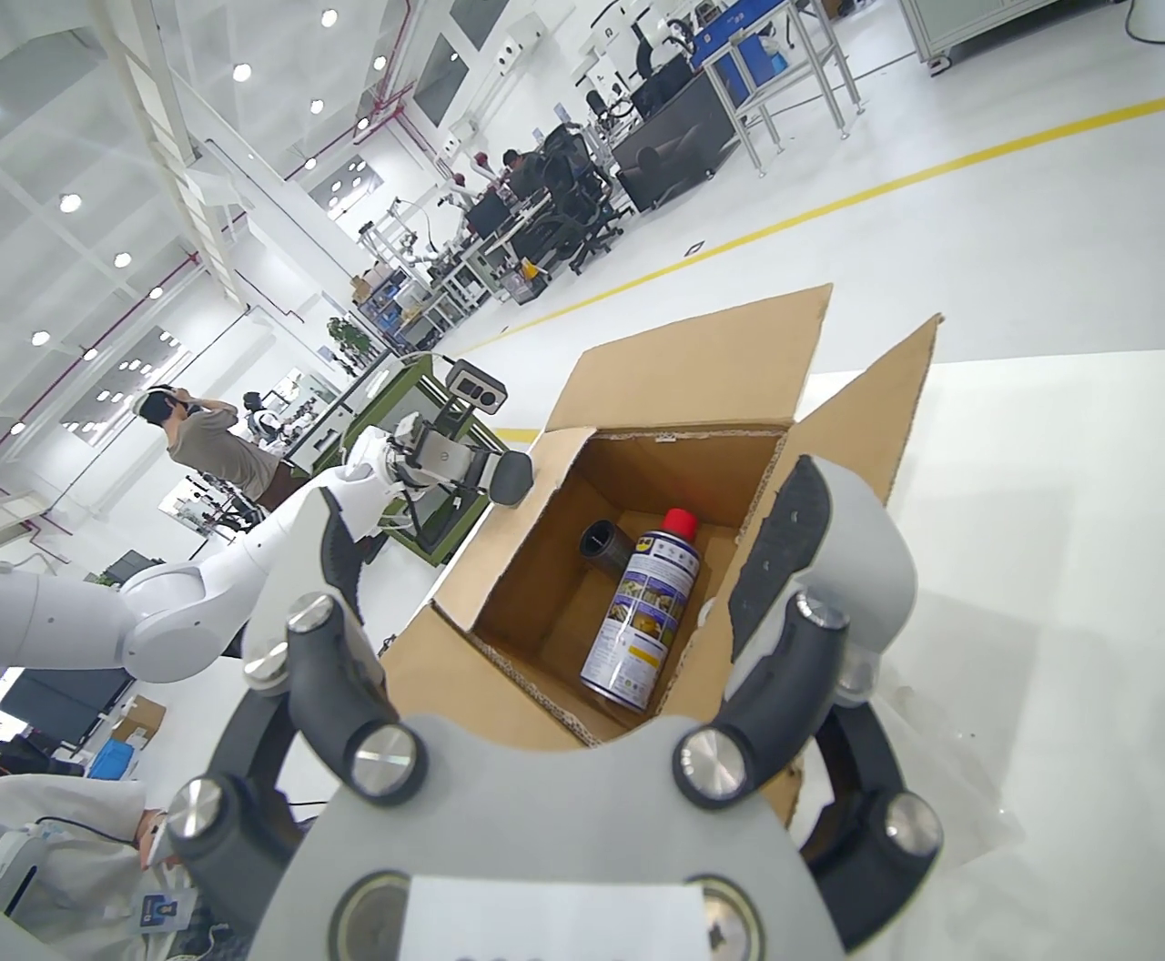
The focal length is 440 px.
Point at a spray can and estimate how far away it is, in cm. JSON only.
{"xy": [629, 652], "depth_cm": 38.0}
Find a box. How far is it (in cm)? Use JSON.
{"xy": [143, 715], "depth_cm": 297.9}
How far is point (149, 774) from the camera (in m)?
2.58
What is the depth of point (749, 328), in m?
0.34
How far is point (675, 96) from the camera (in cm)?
293.0
